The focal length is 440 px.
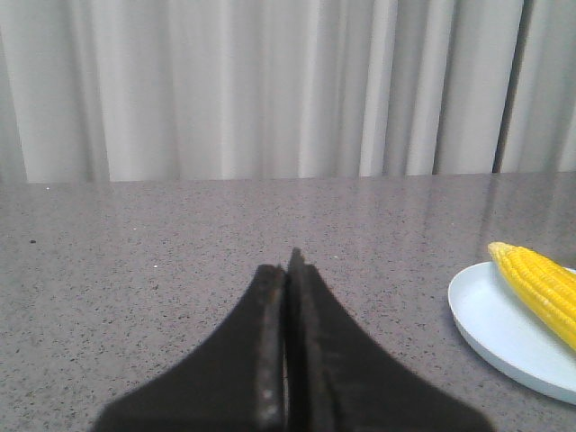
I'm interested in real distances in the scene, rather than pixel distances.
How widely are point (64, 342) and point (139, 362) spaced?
71 mm

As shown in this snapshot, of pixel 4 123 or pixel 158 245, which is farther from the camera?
pixel 4 123

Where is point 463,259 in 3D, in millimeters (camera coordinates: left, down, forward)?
(-198, 72, 504)

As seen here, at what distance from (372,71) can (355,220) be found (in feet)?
0.881

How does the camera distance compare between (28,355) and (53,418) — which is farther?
(28,355)

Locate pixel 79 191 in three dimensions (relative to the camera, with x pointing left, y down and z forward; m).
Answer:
(0.324, -0.007, 0.689)

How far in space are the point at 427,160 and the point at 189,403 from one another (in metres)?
0.781

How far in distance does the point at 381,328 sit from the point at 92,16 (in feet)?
1.901

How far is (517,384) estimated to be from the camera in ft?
1.078

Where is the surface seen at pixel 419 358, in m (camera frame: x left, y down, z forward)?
(-0.104, 0.129, 0.353)

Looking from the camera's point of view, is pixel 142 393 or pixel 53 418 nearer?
pixel 142 393

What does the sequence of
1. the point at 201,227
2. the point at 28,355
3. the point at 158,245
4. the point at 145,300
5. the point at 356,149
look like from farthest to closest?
the point at 356,149
the point at 201,227
the point at 158,245
the point at 145,300
the point at 28,355

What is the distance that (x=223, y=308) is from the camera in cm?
41.1

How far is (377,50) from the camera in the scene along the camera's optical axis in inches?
27.85

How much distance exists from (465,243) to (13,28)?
67.8cm

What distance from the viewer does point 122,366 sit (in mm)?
342

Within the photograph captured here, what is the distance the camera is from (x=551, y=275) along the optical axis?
0.387 metres

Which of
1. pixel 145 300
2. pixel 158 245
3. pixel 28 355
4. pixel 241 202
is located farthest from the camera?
pixel 241 202

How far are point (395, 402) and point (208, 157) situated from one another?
70.4 centimetres

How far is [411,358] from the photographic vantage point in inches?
13.88

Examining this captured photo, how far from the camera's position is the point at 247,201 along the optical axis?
0.659 m

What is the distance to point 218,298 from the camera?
426 millimetres

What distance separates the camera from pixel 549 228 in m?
0.585
